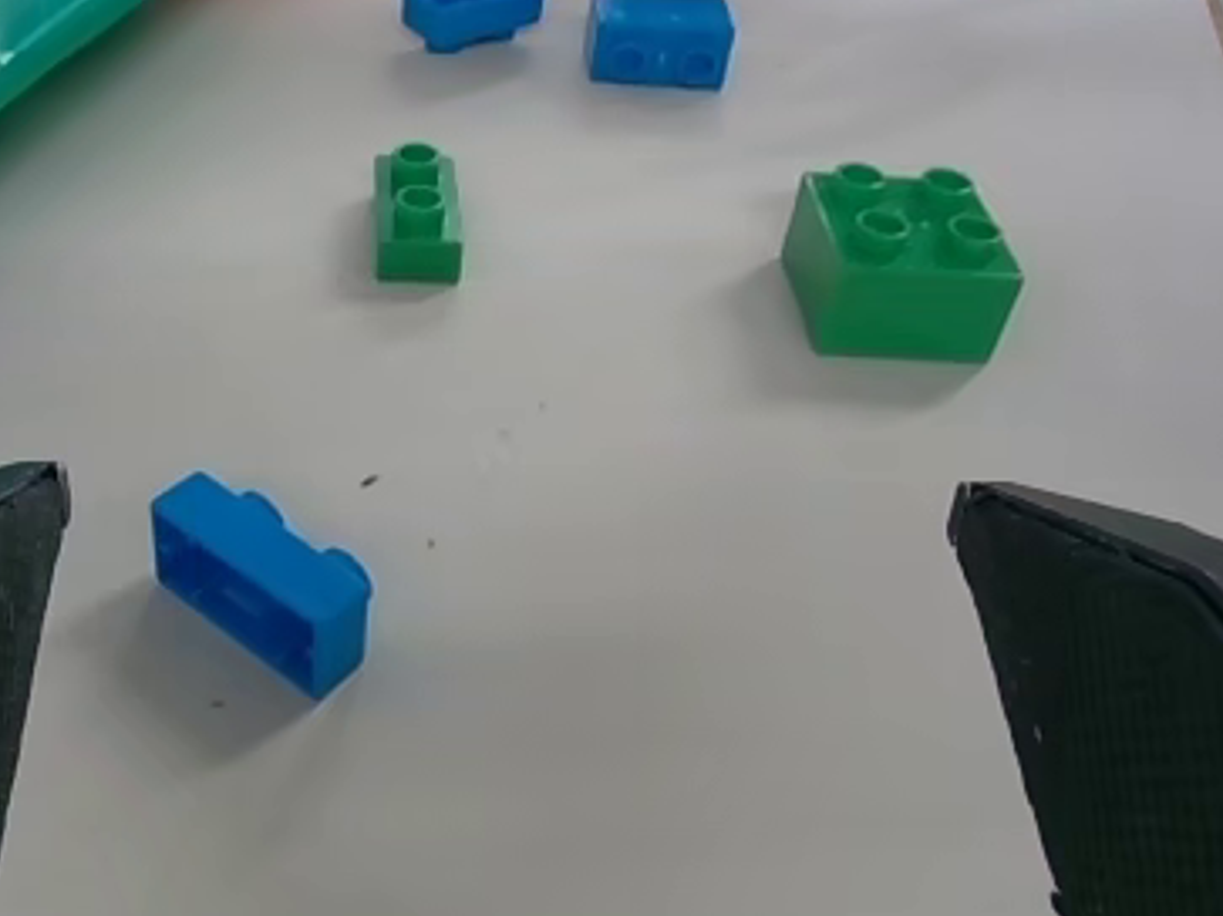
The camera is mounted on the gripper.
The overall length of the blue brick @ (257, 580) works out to 0.034 m.
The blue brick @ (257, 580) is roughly 0.017 m across.
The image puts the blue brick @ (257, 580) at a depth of 0.164 m.
